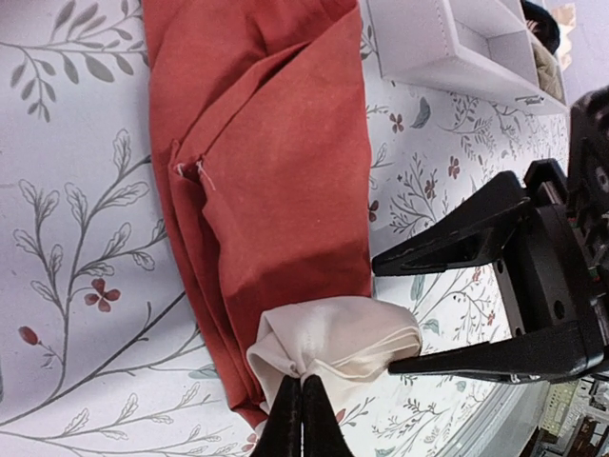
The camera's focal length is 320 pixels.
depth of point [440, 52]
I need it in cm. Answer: Maybe 13.1 cm.
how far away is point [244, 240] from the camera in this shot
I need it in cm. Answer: That's 11.8 cm.
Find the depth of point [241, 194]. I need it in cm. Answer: It's roughly 11.6 cm from the lens.
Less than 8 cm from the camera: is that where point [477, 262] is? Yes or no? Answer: No
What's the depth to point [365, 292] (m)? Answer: Its depth is about 0.155 m.
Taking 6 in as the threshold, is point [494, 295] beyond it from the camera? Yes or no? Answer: Yes
